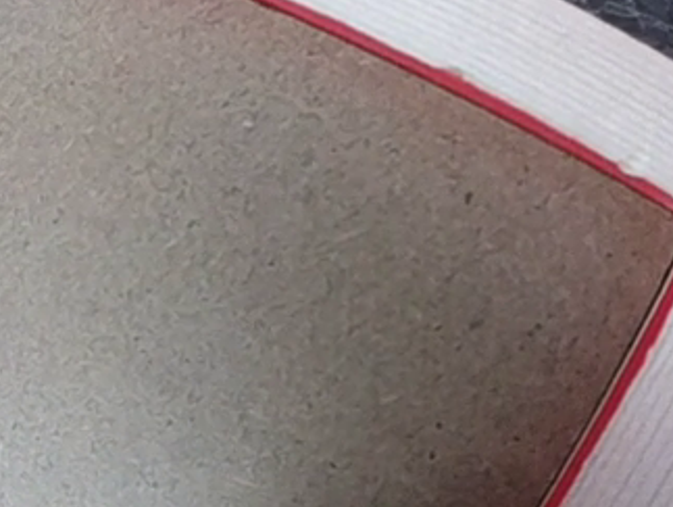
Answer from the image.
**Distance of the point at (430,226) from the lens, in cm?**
around 9.8 cm

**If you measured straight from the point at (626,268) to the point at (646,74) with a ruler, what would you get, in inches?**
around 1.1 in

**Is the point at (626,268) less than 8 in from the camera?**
yes

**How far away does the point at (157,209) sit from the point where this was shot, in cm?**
around 10.5 cm

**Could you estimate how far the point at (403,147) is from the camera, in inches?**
around 3.9 in

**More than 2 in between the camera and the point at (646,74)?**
yes

